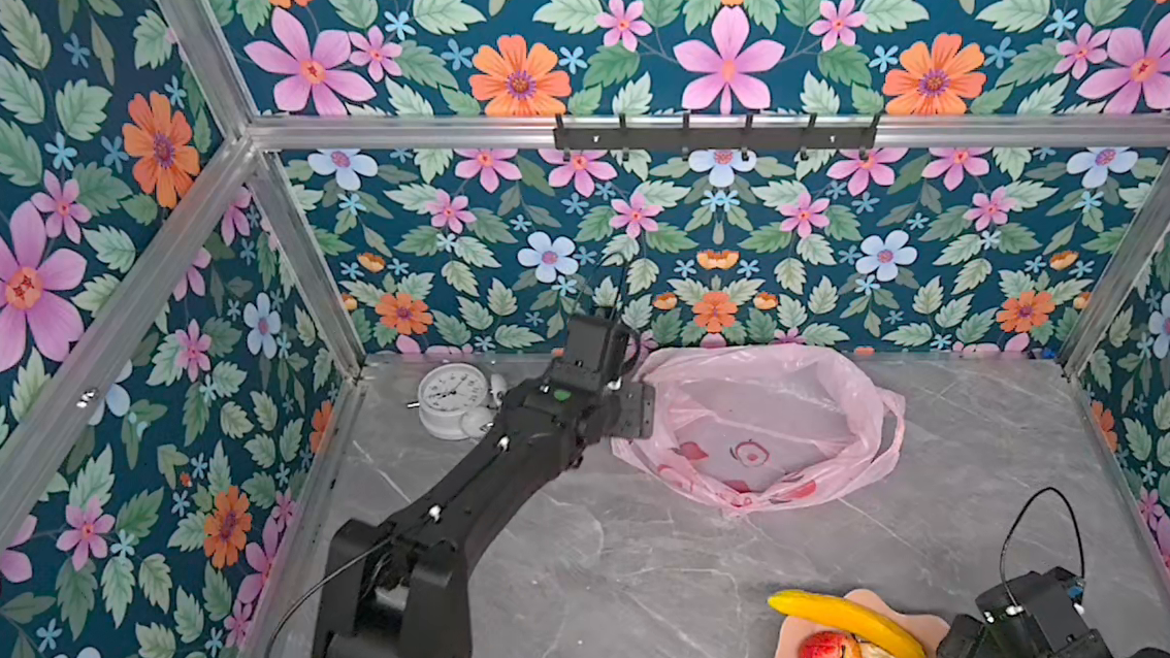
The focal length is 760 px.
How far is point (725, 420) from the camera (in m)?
1.160
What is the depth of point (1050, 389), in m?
1.201
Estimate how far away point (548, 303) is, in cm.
118.9
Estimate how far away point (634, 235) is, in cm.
109.5
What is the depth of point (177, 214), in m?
0.834
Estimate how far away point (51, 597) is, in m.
0.695
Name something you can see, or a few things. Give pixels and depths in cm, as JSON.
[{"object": "black hook rail", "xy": [621, 137], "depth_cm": 93.7}]
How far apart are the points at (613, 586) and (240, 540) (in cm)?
48.6
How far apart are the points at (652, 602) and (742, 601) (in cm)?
11.5
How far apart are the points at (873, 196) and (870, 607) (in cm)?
55.8
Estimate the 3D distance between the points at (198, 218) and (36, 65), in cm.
19.6
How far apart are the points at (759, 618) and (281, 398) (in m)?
0.741
